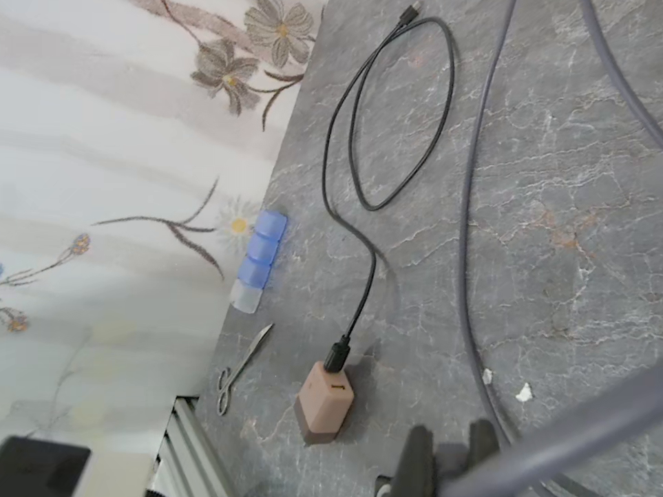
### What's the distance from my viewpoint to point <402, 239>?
389 millimetres

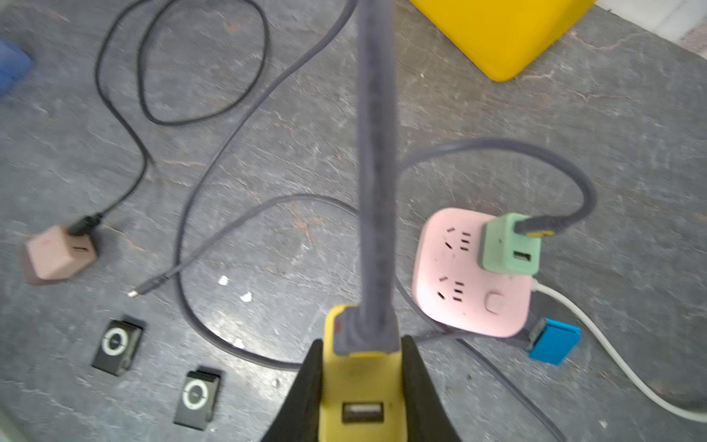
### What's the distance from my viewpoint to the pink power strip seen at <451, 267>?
220 millimetres

